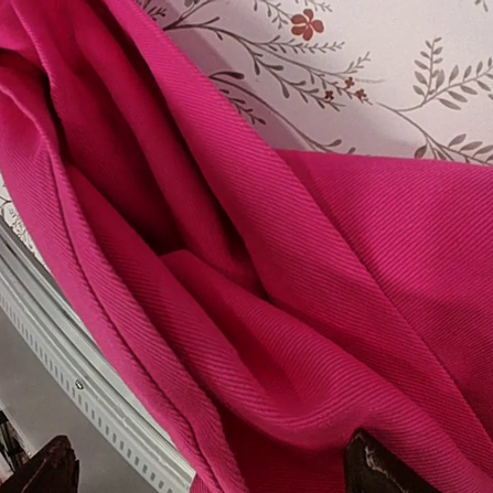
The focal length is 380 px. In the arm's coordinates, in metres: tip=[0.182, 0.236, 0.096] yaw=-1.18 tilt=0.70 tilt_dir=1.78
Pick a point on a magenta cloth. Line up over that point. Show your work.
Magenta cloth: pixel (285, 302)
Where the gripper would land: (210, 454)
Offset right in the picture ≈ -0.007 m, ignoring height (the point only appears right of the landing spot because of the viewpoint)
Offset up in the picture ≈ 0.026 m
Picture right, in the arm's axes = (cos(yaw), sin(yaw)) = (cos(-1.18), sin(-1.18)) = (0.381, -0.925)
Picture up, in the arm's axes = (-sin(yaw), cos(yaw)) = (0.925, 0.381)
Move = offset right · picture right + offset up · picture up = -0.007 · (0.381, -0.925) + 0.026 · (0.925, 0.381) = (0.021, 0.016) m
Target = tip + move = (0.182, 0.236) + (0.021, 0.016) = (0.203, 0.252) m
Distance to move = √(0.021² + 0.016²) = 0.026 m
Lined up already (within 0.02 m)? 0.026 ≥ 0.02, so no
